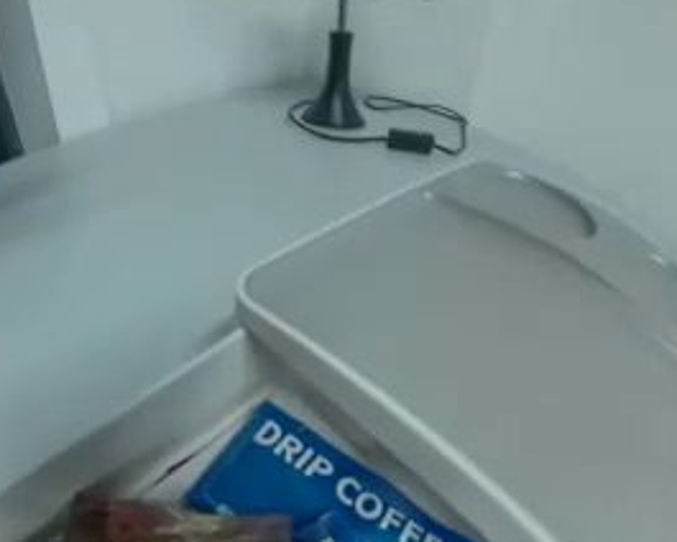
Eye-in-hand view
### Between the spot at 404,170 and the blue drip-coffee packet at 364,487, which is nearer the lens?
the blue drip-coffee packet at 364,487

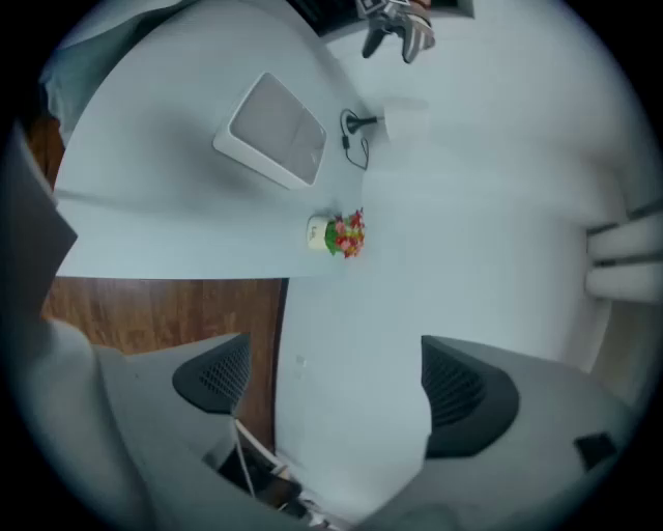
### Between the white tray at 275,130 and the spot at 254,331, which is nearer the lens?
the white tray at 275,130

